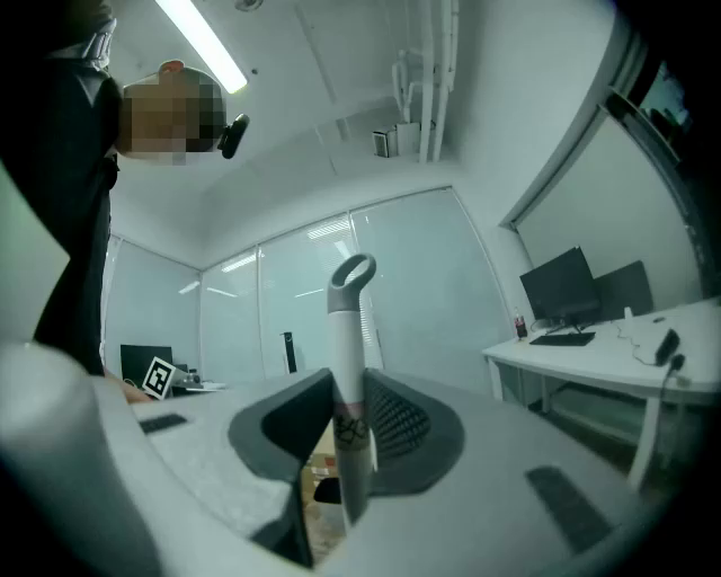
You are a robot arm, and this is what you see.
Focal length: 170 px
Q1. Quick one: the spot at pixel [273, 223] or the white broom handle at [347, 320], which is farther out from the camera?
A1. The spot at pixel [273, 223]

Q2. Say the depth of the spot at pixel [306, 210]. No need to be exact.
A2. About 1.7 meters

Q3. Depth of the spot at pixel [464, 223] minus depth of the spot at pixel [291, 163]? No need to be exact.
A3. About -0.6 meters

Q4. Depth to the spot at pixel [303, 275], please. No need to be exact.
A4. About 1.6 meters

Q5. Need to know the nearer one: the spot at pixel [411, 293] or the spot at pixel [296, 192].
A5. The spot at pixel [411, 293]

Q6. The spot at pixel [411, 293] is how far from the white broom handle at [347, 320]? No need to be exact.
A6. About 1.3 meters

